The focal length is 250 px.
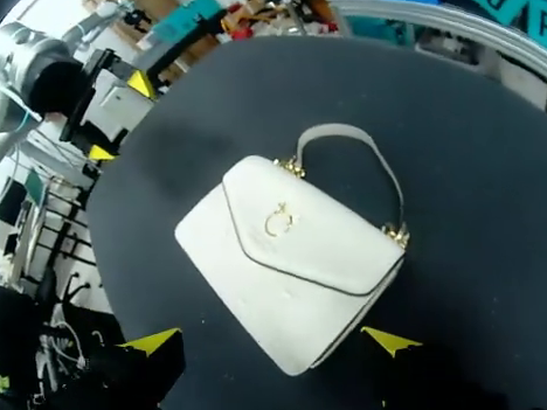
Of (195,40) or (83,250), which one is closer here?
(195,40)

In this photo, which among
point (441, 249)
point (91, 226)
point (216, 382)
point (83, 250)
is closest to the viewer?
point (441, 249)

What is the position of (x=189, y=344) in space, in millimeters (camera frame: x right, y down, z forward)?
(-104, 167, 256)

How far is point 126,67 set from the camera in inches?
8.96

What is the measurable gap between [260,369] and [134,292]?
25.0 centimetres

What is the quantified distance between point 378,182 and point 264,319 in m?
0.18

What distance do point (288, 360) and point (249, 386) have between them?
9.4 centimetres

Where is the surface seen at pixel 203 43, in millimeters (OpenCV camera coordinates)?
(-829, -2027, 2506)

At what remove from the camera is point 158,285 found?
1.050 ft

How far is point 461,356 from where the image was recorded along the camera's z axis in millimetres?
139

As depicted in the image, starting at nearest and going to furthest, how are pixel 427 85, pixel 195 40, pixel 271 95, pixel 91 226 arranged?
1. pixel 427 85
2. pixel 271 95
3. pixel 91 226
4. pixel 195 40

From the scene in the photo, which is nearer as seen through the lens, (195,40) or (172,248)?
(172,248)

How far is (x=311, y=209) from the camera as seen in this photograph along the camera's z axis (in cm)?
21.1

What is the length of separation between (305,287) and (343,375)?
0.318ft

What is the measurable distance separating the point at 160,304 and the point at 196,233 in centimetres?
14.5

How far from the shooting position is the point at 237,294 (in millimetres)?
199

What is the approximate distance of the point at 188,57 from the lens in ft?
8.07

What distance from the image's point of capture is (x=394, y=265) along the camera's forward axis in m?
0.17

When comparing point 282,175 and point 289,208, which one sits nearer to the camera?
point 289,208

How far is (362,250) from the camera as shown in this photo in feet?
0.58

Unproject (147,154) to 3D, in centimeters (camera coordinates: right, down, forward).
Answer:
(-28.8, -12.5, 51.6)

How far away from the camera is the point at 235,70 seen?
52.2 centimetres

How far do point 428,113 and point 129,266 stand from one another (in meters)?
0.52
